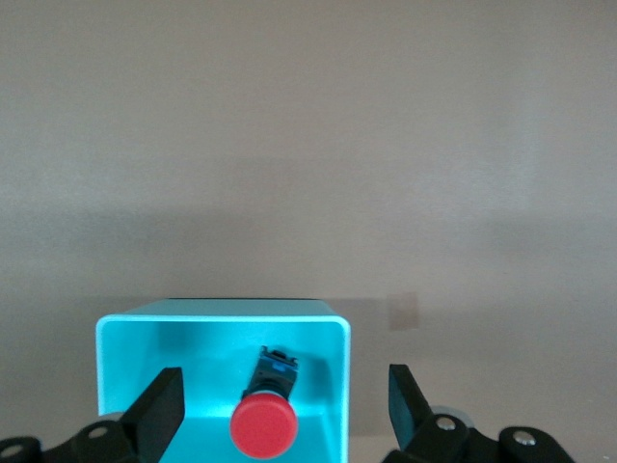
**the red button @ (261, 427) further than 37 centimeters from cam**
No

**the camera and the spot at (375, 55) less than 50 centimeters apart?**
Yes

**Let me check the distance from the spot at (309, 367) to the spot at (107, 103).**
25 centimeters

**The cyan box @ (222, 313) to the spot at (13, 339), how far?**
18 centimeters

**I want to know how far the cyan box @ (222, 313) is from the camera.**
22 centimeters

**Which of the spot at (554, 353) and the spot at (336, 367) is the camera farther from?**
The spot at (554, 353)

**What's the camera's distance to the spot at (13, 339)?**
27 centimeters

